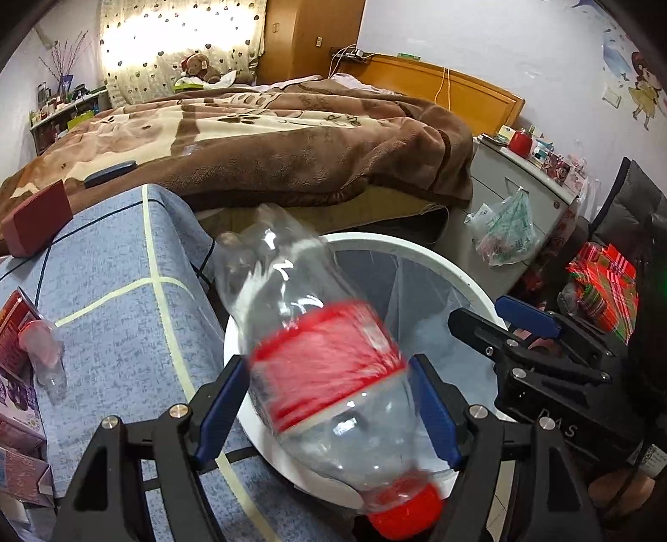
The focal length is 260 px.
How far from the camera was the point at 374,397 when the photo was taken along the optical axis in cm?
7.8

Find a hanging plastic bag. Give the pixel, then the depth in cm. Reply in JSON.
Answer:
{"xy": [505, 226], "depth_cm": 70.8}

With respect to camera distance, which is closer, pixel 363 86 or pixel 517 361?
pixel 517 361

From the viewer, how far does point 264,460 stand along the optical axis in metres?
0.120

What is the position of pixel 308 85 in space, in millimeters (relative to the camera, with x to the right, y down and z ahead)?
(-149, -1189, 1359)

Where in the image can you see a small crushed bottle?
(46, 357)

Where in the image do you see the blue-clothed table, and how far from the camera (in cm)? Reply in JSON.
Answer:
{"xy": [118, 293], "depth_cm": 16.4}

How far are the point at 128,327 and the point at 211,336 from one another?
70mm

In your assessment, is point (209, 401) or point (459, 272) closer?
point (209, 401)

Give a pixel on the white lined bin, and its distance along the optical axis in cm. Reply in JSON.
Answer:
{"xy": [438, 259], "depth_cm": 25.0}

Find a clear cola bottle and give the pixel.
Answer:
[326,362]

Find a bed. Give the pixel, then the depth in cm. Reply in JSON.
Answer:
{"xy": [268, 145], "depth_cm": 51.5}

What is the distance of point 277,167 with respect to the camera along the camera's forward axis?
0.517m

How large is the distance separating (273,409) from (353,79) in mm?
1828

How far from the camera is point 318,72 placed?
154.1 cm

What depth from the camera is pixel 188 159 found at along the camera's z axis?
445 millimetres

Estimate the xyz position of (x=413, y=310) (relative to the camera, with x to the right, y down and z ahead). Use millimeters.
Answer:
(90, 44, 284)

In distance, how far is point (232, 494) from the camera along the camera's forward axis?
94mm

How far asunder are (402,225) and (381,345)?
1.038m

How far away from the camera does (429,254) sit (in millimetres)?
253

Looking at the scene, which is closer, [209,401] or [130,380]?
[209,401]

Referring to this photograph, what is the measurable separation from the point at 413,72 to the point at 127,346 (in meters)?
1.704

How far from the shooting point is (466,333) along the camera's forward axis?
13.3 cm
